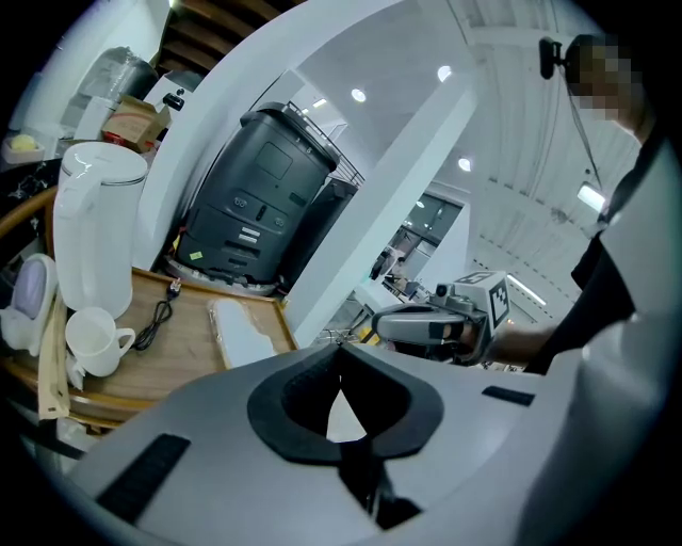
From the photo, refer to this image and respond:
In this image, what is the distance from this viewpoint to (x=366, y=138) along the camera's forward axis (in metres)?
4.873

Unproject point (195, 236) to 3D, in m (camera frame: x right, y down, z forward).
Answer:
(-0.691, -0.156, 0.617)

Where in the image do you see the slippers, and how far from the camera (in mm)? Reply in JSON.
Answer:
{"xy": [240, 331], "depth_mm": 314}

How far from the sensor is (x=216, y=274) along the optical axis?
2.457 ft

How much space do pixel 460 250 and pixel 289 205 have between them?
6.094 metres

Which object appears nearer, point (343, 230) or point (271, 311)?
point (271, 311)

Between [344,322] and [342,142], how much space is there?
5972 millimetres

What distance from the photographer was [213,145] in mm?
689

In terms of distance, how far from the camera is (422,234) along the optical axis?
6.292 metres

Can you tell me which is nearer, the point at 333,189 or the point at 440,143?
the point at 440,143

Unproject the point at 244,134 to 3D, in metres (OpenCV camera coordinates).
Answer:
(-0.427, -0.607, 0.540)

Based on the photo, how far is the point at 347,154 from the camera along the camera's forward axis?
199.52 inches

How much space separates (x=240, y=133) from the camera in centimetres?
54.4

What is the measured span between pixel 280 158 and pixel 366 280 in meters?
0.947

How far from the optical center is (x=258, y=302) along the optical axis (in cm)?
46.6

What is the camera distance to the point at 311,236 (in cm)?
120.5

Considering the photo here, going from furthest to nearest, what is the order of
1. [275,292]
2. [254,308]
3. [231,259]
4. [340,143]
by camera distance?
[340,143]
[275,292]
[231,259]
[254,308]

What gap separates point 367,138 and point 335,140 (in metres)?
1.183
